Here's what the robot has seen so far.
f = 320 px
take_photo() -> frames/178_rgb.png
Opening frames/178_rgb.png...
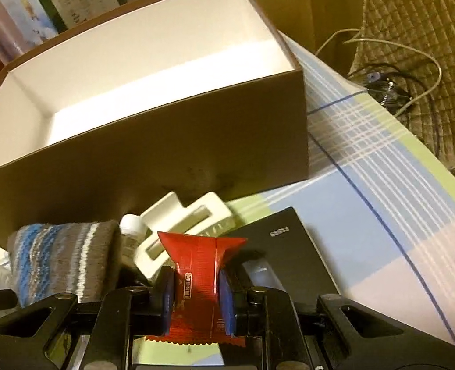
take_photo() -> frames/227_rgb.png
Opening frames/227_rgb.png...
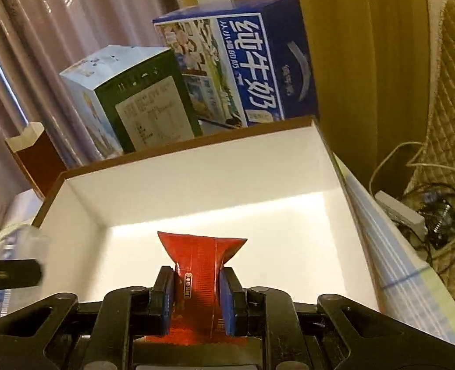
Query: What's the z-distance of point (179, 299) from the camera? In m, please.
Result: About 0.121m.
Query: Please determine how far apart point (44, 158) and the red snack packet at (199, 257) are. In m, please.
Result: roughly 0.484m
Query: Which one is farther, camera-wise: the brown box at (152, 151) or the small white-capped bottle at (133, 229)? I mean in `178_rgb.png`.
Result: The farther one is the small white-capped bottle.
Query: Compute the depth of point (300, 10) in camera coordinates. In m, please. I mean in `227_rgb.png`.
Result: Maybe 0.433m.
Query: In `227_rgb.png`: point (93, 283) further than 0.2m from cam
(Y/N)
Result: Y.
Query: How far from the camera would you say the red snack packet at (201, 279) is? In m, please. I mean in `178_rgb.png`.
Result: I'd estimate 0.128m.
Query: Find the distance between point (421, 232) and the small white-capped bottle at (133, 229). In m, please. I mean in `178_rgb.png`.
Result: Around 0.243m.
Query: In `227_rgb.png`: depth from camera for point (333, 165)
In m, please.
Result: 0.300m, roughly.
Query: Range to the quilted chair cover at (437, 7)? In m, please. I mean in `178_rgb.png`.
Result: Depth: 0.506m.
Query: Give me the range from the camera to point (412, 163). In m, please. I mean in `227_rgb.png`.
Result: Looks like 0.814m.
